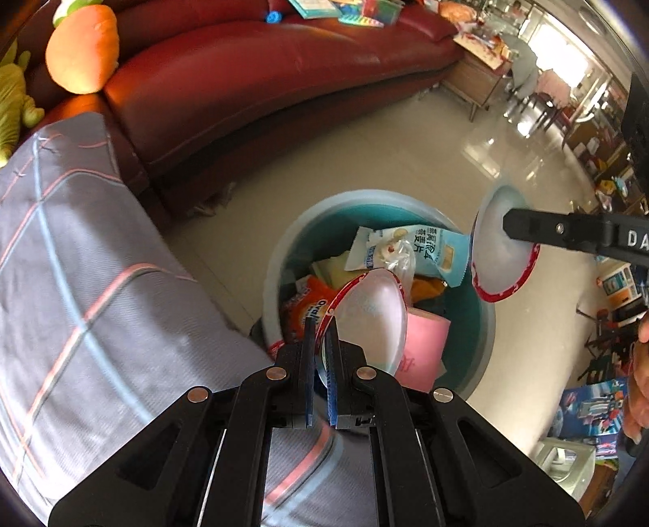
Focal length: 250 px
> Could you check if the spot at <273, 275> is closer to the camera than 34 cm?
yes
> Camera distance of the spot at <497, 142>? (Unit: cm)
124 cm
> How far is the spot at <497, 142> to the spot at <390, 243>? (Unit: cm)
176 cm
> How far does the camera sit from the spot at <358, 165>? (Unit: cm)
85 cm
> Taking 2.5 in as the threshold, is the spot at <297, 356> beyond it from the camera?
yes
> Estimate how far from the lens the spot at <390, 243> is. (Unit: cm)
24 cm
